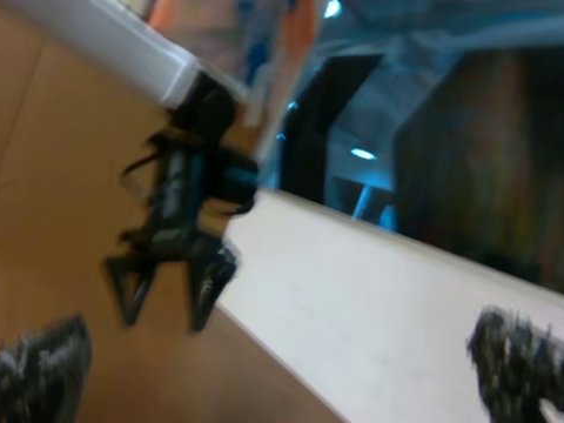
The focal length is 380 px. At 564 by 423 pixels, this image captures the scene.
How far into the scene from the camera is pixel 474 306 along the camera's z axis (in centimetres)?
64.7

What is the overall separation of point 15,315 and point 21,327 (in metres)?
0.041

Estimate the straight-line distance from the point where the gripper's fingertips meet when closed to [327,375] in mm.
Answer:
794

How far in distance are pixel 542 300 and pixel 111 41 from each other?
0.667 meters

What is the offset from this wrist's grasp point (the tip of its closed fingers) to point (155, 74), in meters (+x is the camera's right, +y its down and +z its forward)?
(-0.119, -0.166, 0.266)

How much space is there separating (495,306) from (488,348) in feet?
2.065

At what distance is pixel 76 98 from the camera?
83.9cm

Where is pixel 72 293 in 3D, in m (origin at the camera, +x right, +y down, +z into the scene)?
(-0.451, 0.175, 0.805)

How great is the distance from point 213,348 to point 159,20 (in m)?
0.771

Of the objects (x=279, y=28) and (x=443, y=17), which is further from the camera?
(x=279, y=28)

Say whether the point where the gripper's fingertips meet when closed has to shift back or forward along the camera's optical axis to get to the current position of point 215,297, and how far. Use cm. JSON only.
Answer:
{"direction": "forward", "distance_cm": 28.2}

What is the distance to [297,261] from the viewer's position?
959mm

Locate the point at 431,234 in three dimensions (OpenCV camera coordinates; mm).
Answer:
(343, 52, 882)

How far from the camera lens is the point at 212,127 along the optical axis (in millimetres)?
409

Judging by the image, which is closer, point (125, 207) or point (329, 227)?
point (329, 227)

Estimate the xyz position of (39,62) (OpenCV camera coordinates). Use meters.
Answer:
(-0.510, -0.312, 0.779)

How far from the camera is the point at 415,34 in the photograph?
3.413 feet

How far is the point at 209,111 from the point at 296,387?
0.594m

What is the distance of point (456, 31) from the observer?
97.7cm

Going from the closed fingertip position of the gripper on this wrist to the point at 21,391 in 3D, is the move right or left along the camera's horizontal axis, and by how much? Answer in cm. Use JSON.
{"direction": "left", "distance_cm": 4.8}

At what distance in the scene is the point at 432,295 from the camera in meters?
0.701

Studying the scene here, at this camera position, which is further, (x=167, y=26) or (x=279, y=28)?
(x=279, y=28)

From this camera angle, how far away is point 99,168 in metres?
0.910

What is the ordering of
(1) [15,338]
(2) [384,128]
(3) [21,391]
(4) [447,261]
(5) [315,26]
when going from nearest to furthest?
(3) [21,391] < (1) [15,338] < (4) [447,261] < (2) [384,128] < (5) [315,26]

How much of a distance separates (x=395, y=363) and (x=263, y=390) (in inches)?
9.87

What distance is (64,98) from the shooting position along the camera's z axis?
2.700ft

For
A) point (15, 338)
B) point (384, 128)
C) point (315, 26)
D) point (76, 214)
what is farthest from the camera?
point (315, 26)
